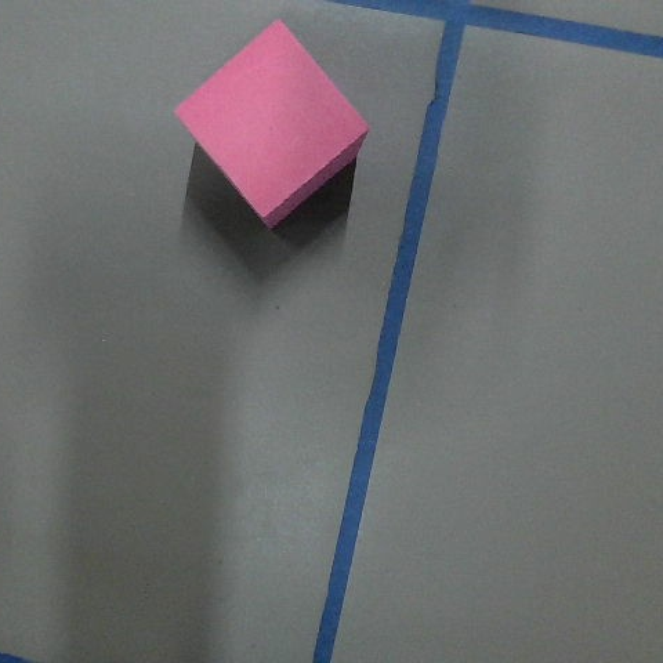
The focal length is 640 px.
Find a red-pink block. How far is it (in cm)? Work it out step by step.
Pixel: (271, 116)
Endpoints: (220, 168), (329, 77)
Apparent size = √((329 − 220)² + (168 − 77)²) = 142 px
Physical size ≈ 6.0 cm
Distance from the camera = focal length × physical size / apparent size = 640 × 6.0 / 142 = 27.0 cm
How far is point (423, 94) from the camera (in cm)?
32.6
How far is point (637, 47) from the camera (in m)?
0.318
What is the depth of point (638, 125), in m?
0.321
